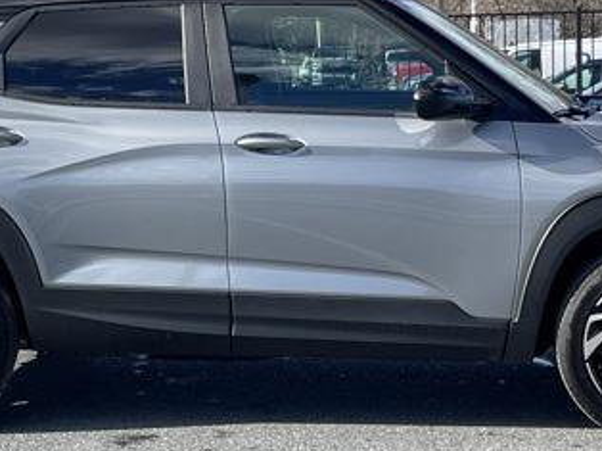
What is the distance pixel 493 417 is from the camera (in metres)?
5.23

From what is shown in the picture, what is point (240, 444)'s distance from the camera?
4970mm

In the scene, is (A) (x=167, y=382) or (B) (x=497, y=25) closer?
(A) (x=167, y=382)

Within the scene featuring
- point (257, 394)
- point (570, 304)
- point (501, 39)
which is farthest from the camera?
point (501, 39)

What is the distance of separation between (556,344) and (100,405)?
2018mm

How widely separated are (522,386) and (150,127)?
208 centimetres

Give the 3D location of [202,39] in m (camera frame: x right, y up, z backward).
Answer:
(-0.38, 0.72, -4.90)

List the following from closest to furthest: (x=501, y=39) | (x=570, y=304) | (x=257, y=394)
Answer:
(x=570, y=304), (x=257, y=394), (x=501, y=39)

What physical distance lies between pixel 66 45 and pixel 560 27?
15.6m

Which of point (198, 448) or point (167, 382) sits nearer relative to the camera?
point (198, 448)

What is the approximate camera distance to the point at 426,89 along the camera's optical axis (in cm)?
460

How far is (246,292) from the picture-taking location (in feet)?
15.7

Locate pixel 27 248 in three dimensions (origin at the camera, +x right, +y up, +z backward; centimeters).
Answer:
(-105, -9, -487)

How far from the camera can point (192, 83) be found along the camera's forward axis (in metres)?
4.86

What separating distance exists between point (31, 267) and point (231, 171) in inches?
34.1

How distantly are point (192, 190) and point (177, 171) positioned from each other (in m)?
0.09

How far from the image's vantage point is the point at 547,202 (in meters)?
4.62

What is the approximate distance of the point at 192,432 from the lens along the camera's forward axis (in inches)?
202

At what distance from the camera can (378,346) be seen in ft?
15.7

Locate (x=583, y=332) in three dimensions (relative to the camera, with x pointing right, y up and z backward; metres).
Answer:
(1.04, -0.39, -4.68)

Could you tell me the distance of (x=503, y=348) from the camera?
4751 millimetres

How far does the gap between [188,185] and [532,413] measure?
68.3 inches

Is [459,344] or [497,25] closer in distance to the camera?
[459,344]
